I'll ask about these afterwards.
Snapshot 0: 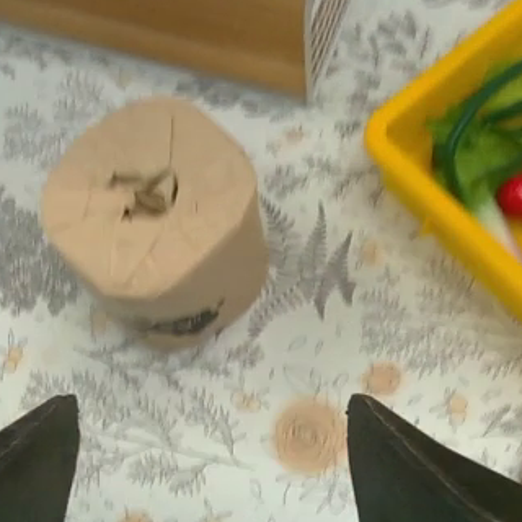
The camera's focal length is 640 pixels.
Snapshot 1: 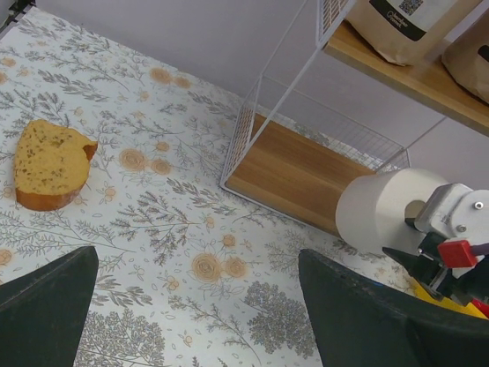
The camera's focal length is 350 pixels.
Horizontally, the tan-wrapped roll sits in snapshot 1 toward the right.
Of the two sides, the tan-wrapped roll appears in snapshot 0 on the left.
